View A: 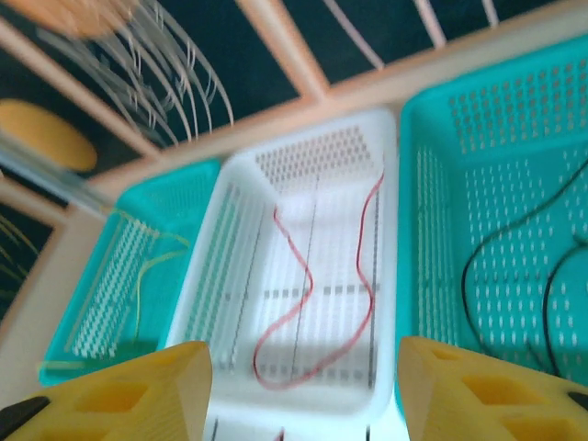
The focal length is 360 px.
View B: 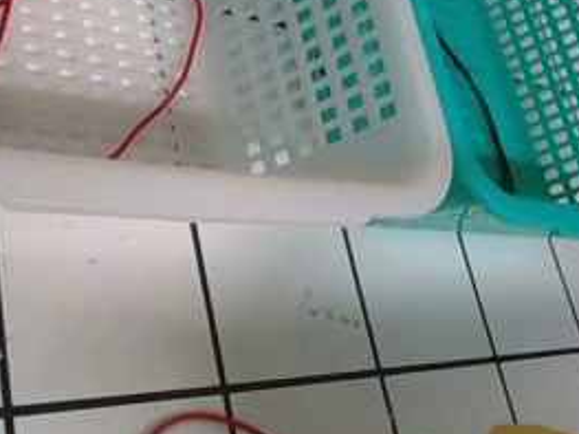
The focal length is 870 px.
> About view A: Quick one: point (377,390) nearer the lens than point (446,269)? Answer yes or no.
Yes.
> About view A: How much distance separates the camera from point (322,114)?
52.9 centimetres.
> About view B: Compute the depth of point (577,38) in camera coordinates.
59.9 centimetres.
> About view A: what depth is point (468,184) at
43.4 centimetres.
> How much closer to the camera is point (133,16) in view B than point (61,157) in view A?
32.4 centimetres.
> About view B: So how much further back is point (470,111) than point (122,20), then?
17.9 centimetres.
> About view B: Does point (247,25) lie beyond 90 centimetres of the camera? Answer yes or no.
No.
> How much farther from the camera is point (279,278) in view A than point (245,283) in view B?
10.4 centimetres.
